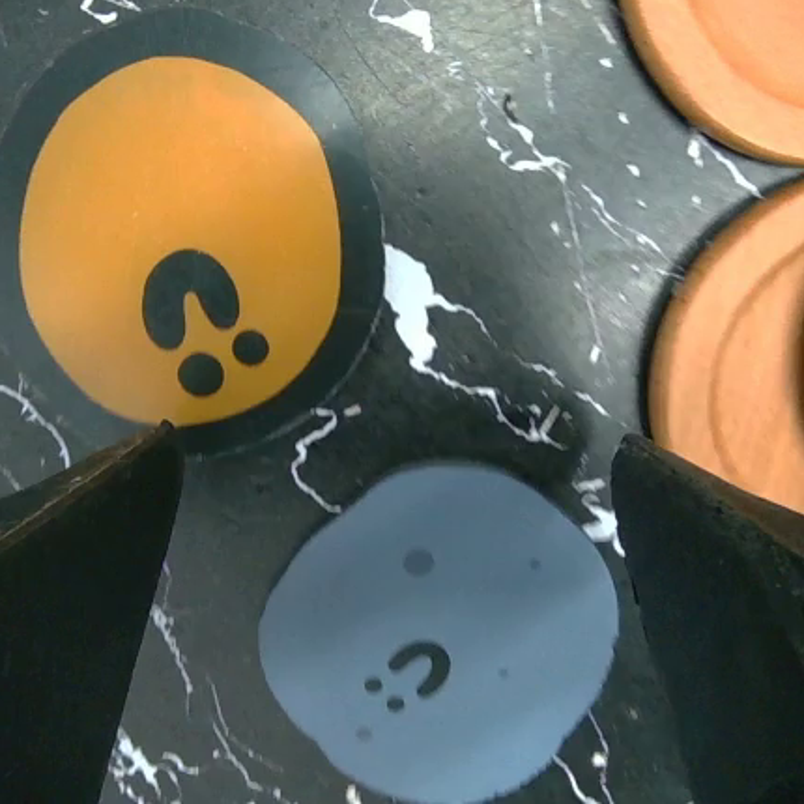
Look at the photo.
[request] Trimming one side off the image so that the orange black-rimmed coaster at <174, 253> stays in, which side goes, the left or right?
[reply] Right
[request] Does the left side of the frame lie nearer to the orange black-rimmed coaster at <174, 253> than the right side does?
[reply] Yes
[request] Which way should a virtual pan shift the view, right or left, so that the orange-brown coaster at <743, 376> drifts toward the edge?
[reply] Left
